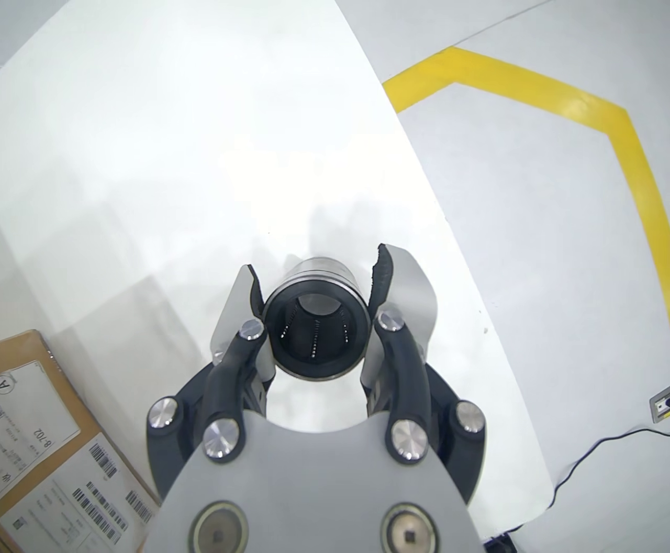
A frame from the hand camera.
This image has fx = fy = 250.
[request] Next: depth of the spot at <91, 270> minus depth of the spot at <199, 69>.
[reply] Roughly 35 mm farther from the camera.
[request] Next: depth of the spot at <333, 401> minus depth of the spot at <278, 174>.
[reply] Roughly 27 mm farther from the camera.
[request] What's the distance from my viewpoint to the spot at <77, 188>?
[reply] About 187 mm from the camera.
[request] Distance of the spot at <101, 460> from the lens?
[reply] Depth: 204 mm.
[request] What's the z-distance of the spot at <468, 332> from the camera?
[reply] About 179 mm from the camera.
